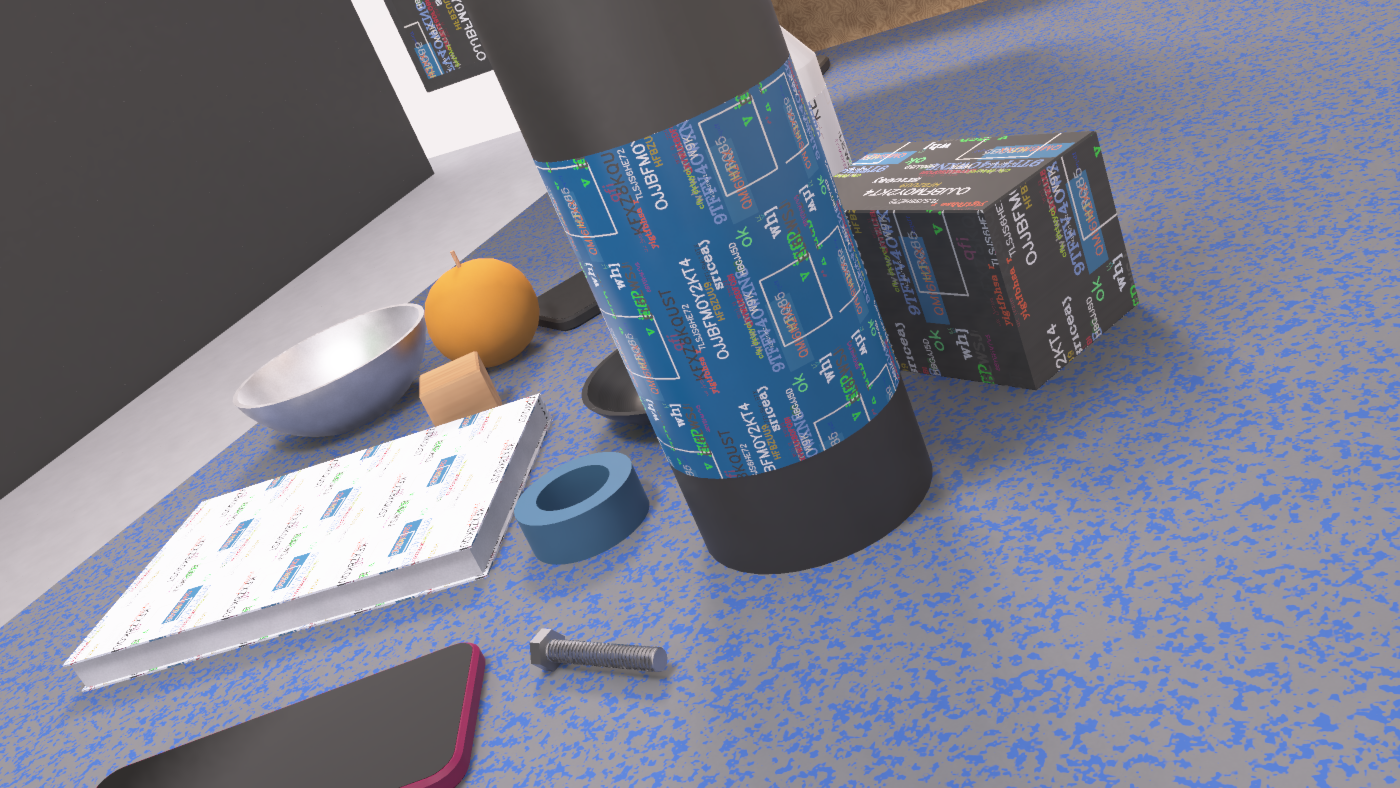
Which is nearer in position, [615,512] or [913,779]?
[913,779]

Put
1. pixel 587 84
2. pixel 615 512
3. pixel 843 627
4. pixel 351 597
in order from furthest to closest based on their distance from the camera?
pixel 351 597 > pixel 615 512 > pixel 843 627 > pixel 587 84

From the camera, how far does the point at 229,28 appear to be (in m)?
4.804

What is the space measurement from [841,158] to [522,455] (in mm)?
215

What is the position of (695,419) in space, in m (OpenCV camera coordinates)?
(-0.001, 0.008, 0.396)

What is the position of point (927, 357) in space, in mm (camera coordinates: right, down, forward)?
(93, -15, 499)

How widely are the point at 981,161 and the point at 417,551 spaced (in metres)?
0.275

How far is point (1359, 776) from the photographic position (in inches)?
10.41

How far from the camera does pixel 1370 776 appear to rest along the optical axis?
26.3 centimetres

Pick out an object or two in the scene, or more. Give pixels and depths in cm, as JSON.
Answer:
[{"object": "book", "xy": [323, 545], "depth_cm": 54.3}, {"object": "bolt", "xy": [593, 653], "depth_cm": 40.1}]

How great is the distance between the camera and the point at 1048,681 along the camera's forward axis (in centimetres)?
32.5

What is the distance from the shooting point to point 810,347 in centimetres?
38.4

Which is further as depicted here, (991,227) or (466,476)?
(466,476)

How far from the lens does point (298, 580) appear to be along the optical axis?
52.0cm

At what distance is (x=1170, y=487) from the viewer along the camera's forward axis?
37.9 centimetres

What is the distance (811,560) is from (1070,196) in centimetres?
17.1

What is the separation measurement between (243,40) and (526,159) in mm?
1205

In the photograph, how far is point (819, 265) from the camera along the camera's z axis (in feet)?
1.251
